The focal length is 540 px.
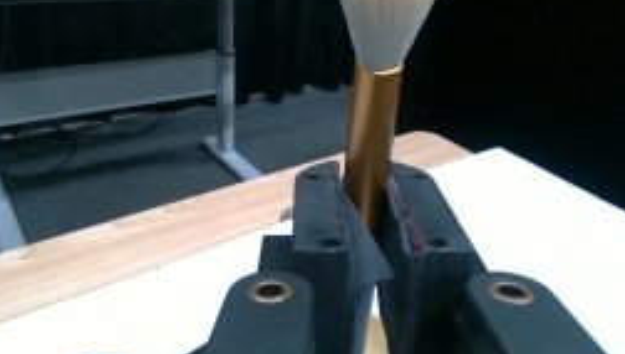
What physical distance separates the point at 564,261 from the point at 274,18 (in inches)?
73.73

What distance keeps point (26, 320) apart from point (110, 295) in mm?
51

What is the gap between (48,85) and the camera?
1.46m

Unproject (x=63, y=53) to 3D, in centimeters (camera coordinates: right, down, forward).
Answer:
(-69.7, -34.7, 148.5)

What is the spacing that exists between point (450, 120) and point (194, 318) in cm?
129.1

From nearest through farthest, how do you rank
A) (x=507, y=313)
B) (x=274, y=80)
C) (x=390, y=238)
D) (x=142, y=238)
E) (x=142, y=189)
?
(x=507, y=313), (x=390, y=238), (x=142, y=238), (x=142, y=189), (x=274, y=80)

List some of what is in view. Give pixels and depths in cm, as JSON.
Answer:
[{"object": "brush", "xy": [375, 120], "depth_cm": 9.5}]

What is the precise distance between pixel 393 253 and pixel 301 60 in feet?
7.50

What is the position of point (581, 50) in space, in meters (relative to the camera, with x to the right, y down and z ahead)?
(0.567, -0.267, 1.140)

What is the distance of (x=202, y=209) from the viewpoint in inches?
18.52

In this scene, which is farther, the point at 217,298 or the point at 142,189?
the point at 142,189

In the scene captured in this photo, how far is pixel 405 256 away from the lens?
0.08 metres

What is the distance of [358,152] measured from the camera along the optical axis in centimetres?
9.8

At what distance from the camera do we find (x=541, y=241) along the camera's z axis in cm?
44.0

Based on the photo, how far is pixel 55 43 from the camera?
57.59 inches

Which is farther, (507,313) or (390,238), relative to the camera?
(390,238)

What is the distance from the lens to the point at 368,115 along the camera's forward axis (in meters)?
0.10

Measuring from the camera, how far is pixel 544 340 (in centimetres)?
6.3
